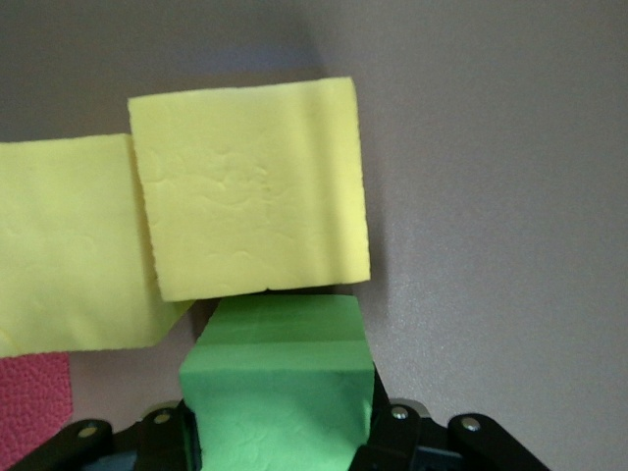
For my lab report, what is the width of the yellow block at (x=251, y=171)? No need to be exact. about 6 cm
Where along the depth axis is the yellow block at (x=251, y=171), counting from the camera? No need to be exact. about 11 cm
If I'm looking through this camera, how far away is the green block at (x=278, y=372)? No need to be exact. about 11 cm
